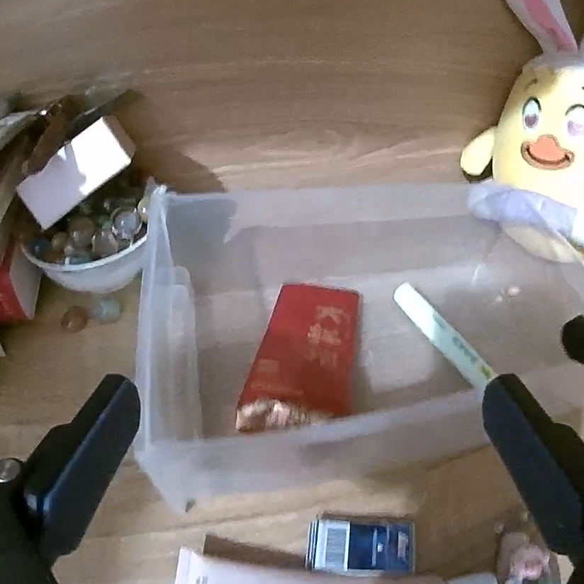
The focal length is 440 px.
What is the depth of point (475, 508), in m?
0.192
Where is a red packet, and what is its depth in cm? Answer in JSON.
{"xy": [298, 383], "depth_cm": 21.9}
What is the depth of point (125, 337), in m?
0.262
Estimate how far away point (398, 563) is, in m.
0.165
